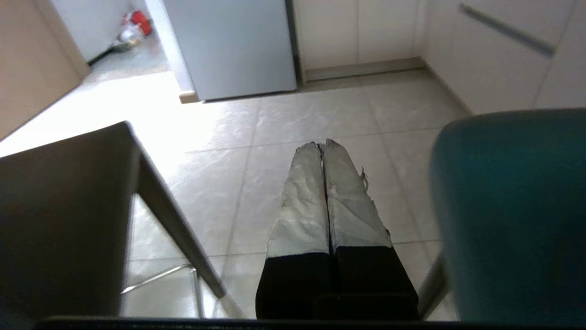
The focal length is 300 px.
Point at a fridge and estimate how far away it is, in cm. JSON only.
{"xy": [233, 46], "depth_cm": 168.0}
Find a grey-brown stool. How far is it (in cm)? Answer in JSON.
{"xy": [60, 220], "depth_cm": 32.0}
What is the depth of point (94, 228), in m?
0.309
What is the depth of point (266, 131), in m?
1.507
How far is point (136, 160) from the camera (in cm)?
45.0
